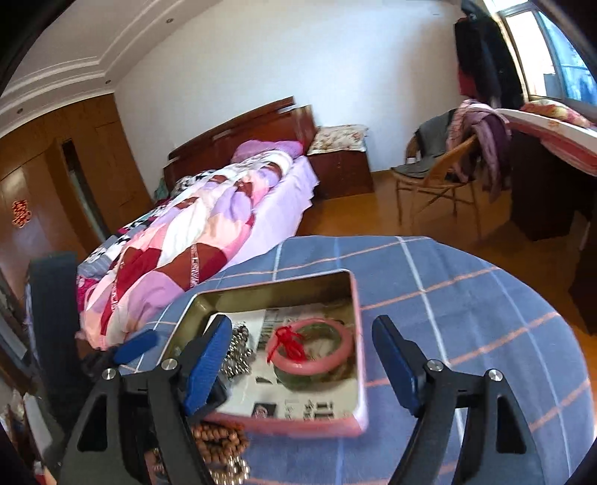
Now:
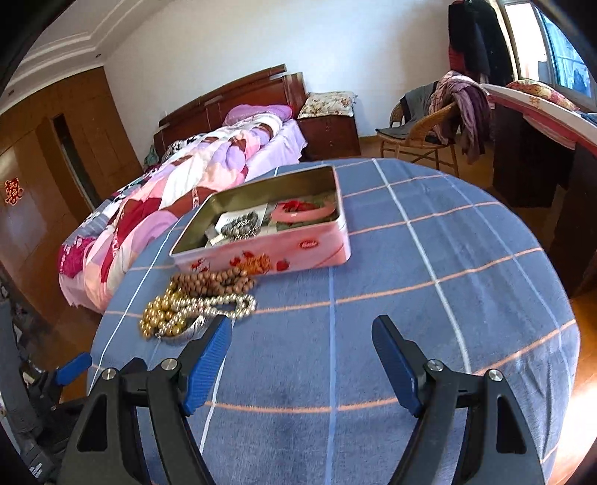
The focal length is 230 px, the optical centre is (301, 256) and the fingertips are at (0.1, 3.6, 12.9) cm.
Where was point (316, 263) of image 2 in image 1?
[323, 437]
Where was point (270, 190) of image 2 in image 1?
[269, 292]
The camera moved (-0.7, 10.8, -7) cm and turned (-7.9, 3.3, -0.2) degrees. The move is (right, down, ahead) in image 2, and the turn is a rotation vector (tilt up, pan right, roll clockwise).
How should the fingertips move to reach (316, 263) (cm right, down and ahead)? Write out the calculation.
Same point in image 1: (323, 437)
Lens distortion: too large to triangulate
Depth ≈ 21.8 cm
Right of the camera = (x - centre x) * depth / focal length = (316 - 301) * 21.8 / 230 = 1.4 cm
Down from the camera = (y - centre y) * depth / focal length = (263 - 256) * 21.8 / 230 = 0.7 cm
Offset = (right, down, depth) - fingertips = (1.4, 0.7, 21.8) - (0.1, 3.6, 12.9) = (1.3, -2.9, 8.9) cm
Between the fingers? no
